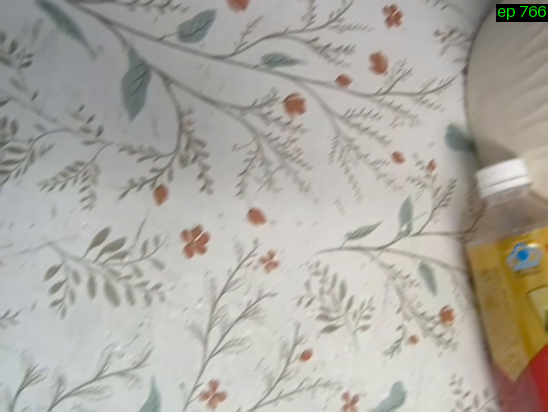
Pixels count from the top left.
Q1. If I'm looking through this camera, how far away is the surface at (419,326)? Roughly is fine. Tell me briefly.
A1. It's roughly 30 centimetres from the lens.

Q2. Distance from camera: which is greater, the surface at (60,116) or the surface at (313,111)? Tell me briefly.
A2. Farther: the surface at (313,111)

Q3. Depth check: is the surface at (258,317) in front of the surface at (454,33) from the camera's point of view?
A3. Yes

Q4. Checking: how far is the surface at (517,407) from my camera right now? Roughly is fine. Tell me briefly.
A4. It's 28 centimetres away.

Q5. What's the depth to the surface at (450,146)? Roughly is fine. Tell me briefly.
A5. 34 centimetres from the camera.

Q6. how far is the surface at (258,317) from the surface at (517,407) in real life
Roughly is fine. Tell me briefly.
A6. That's roughly 17 centimetres.

